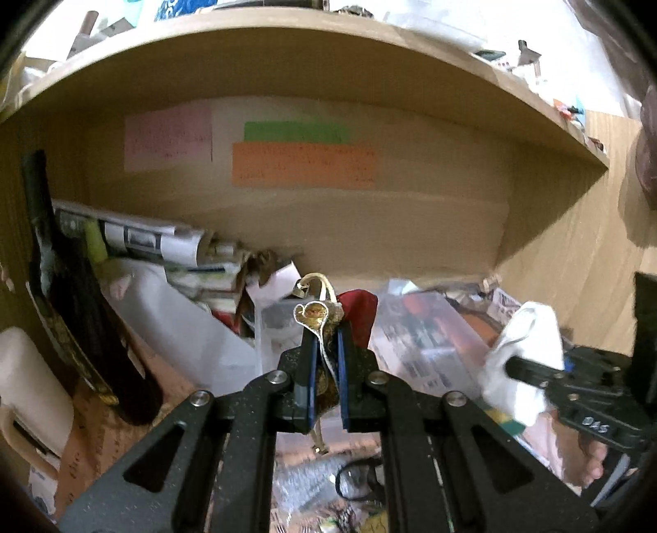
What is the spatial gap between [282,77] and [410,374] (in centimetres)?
36.7

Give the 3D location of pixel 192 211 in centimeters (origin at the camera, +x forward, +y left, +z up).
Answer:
(31.8, 19.5, 7.6)

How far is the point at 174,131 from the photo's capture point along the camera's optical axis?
0.853ft

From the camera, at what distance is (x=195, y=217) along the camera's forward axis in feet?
1.059

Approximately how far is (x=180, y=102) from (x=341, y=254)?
33.5 centimetres

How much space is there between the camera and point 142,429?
0.560 ft

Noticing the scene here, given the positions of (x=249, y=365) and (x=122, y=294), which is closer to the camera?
(x=122, y=294)

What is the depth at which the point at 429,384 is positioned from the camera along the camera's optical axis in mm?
273

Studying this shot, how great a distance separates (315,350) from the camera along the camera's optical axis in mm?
94

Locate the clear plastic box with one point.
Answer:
(427, 344)

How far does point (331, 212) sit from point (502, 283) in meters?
0.400

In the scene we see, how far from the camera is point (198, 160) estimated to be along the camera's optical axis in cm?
28.9

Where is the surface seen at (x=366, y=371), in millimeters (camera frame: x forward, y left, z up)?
(82, -13, -37)

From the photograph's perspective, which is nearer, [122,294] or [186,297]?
[122,294]

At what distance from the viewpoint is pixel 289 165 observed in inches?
12.66

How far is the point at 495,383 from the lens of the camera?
0.151m

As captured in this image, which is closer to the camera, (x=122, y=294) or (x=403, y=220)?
(x=122, y=294)

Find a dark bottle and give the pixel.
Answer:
[65,294]

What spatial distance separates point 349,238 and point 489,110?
0.892ft
